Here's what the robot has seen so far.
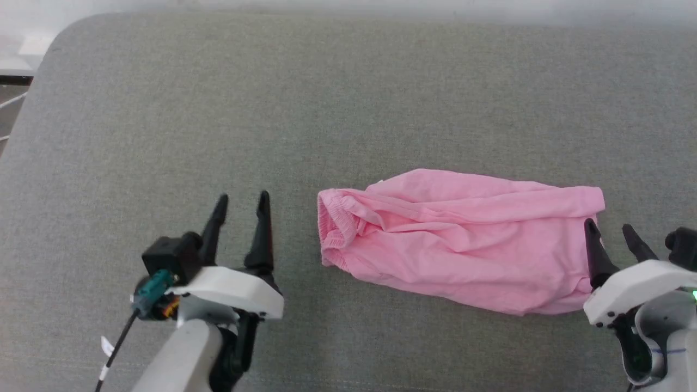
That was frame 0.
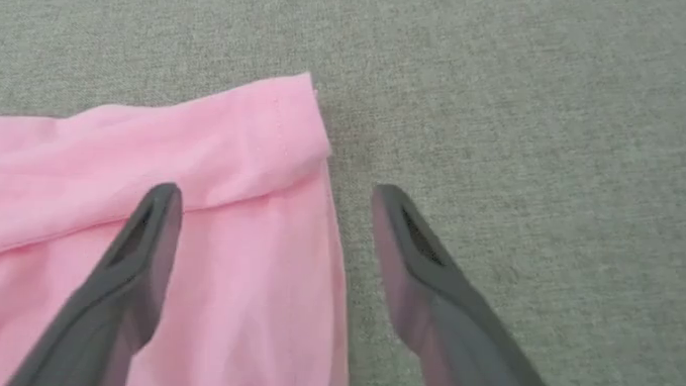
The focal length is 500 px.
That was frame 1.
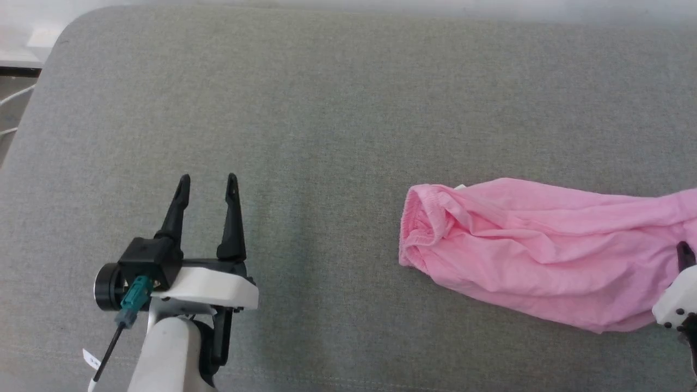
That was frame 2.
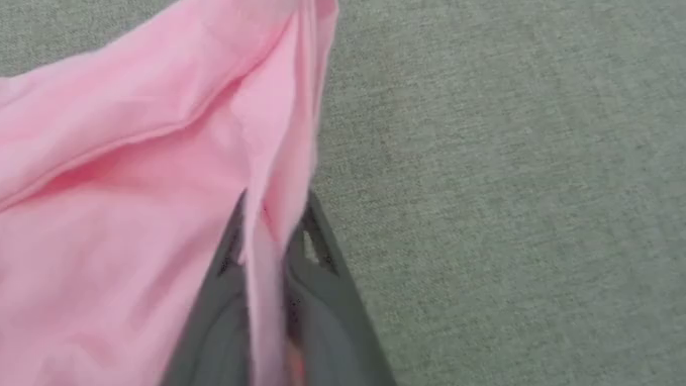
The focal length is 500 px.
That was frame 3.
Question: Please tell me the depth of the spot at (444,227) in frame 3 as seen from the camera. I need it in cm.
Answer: 14.8

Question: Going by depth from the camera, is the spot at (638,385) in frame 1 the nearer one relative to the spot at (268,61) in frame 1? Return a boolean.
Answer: true

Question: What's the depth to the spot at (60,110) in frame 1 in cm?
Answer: 17.9

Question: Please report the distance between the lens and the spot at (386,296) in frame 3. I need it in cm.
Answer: 14.1

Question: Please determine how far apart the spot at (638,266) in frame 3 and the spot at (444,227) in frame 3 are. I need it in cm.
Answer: 5.5

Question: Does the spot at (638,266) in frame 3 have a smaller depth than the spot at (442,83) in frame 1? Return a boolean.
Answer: true

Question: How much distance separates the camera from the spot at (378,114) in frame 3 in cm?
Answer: 15.6

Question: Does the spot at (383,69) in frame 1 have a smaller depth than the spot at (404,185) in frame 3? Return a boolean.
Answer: false

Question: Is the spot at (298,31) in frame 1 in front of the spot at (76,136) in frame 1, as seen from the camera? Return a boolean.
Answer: false

